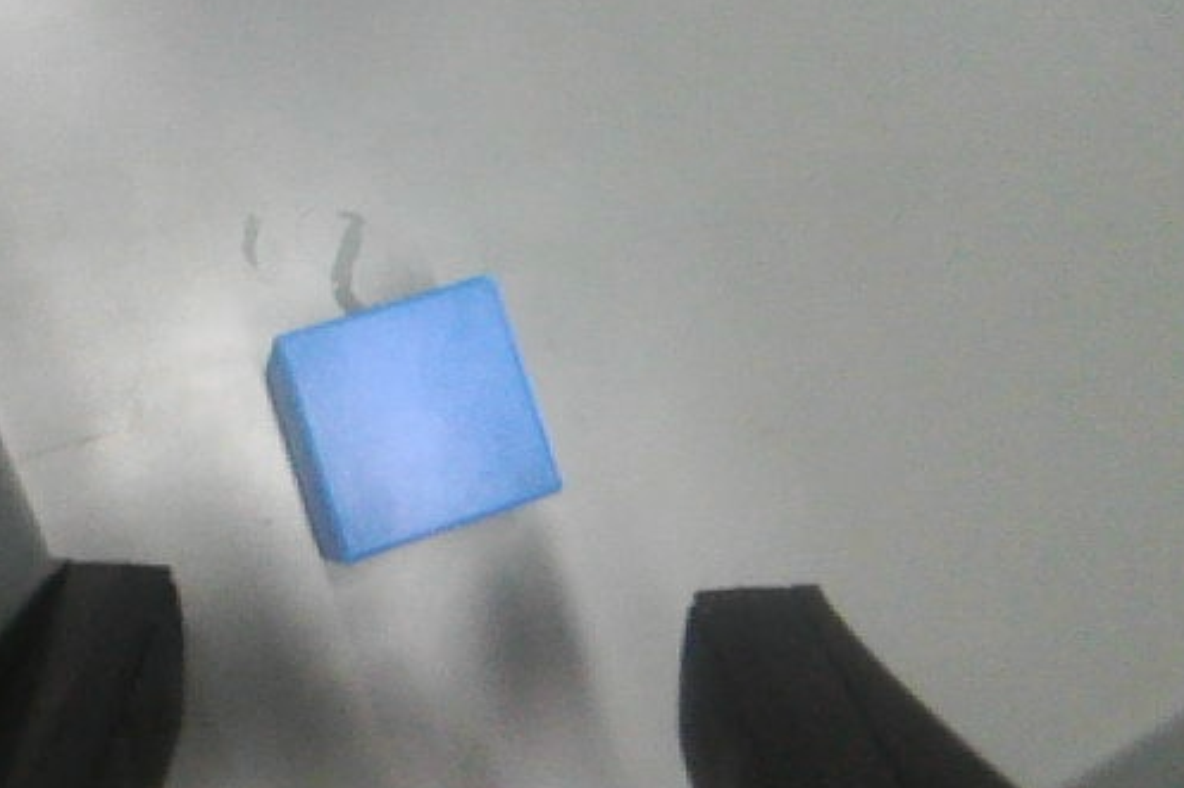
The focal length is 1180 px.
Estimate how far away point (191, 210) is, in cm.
21.2
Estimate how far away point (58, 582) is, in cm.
11.2
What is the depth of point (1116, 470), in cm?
24.5
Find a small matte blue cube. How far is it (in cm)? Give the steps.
Position in the image: (403, 398)
Endpoints: (372, 310), (444, 527)
Apparent span = sqrt((444 - 372)^2 + (527 - 310)^2) = 229 px
Physical span: about 3.4 cm
Distance from the camera = focal length * physical span / apparent span = 1180 * 3.4 / 229 = 17.5 cm
